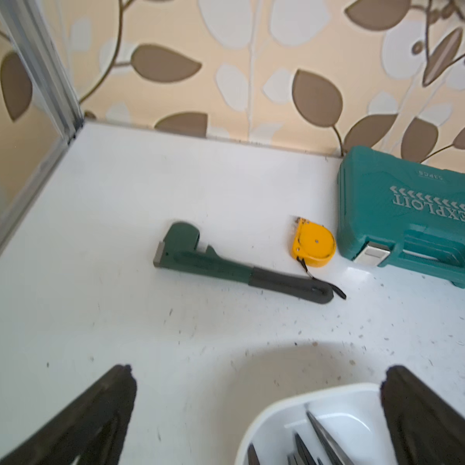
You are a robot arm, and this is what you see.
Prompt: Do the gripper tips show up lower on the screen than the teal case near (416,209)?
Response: Yes.

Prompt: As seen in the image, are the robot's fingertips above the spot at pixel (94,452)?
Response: Yes.

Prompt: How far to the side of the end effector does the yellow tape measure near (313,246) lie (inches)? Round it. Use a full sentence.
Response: The side-to-side move that centers the gripper on the yellow tape measure near (313,246) is 3 in to the right.

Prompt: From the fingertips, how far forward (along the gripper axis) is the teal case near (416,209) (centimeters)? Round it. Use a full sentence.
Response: In the pointing direction, the distance still to close between the jaws and the teal case near (416,209) is 28 cm.

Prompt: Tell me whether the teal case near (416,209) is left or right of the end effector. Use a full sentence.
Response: To reach the teal case near (416,209), the hand has to go right.

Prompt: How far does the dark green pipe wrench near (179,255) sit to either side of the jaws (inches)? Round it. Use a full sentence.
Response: To line the gripper up with the dark green pipe wrench near (179,255), it needs to move 4 in to the left.

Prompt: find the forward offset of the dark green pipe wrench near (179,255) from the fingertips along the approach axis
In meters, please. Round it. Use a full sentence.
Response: The gripper's remaining advance to be level with the dark green pipe wrench near (179,255) is 0.21 m.

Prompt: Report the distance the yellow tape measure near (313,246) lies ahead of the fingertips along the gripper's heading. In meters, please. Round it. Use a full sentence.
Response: Along where the gripper points, the separation between its tips and the yellow tape measure near (313,246) is 0.24 m.

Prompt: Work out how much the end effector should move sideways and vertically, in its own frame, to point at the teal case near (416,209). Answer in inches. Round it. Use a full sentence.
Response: In the end effector's frame, pointing the fingers straight at the teal case near (416,209) calls for a shift of 9 in to the right and 2 in down.

